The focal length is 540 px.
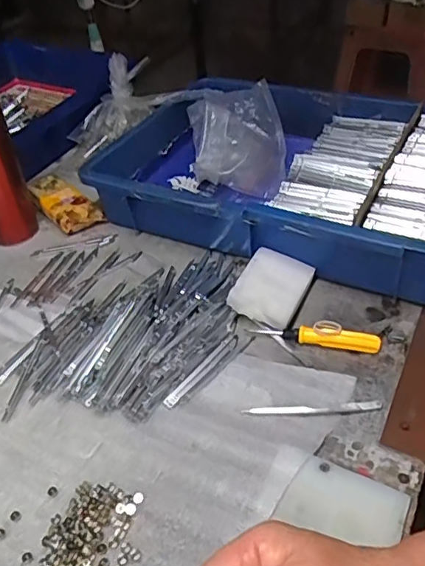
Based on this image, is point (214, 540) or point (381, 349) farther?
point (381, 349)

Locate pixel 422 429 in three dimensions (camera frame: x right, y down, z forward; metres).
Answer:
(0.157, 0.110, 0.407)

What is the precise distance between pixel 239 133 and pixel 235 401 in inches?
13.06

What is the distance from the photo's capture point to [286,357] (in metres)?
0.469

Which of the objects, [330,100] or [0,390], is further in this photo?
[330,100]

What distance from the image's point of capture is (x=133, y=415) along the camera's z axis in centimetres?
43.1

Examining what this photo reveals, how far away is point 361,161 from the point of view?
0.588m

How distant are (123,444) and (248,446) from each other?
9.5cm

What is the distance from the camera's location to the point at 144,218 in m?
0.589

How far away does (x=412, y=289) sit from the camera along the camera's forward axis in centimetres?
48.3

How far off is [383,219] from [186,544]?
1.052 feet

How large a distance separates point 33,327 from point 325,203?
1.038ft

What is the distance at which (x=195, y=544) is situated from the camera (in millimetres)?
356

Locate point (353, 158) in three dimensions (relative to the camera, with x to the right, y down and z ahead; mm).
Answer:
(157, -139, 600)

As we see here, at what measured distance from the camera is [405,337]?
472 millimetres

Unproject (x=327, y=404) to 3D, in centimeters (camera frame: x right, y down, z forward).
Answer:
(9.1, 9.6, 42.9)

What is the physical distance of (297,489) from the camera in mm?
370

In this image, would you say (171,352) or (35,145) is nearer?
(171,352)

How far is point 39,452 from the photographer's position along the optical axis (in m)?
0.417

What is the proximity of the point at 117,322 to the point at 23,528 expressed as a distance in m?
0.177

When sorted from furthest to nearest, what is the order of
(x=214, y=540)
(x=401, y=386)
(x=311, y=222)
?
(x=311, y=222) > (x=401, y=386) > (x=214, y=540)

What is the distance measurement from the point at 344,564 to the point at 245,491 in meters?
0.117

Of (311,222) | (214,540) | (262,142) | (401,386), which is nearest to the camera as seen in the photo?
(214,540)
